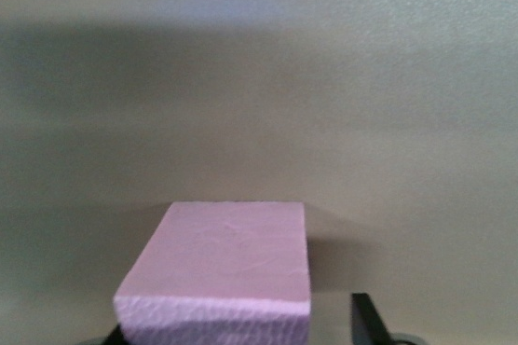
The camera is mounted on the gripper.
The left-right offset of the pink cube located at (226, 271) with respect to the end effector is 0.007 metres left.
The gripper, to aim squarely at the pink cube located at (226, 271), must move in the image up.
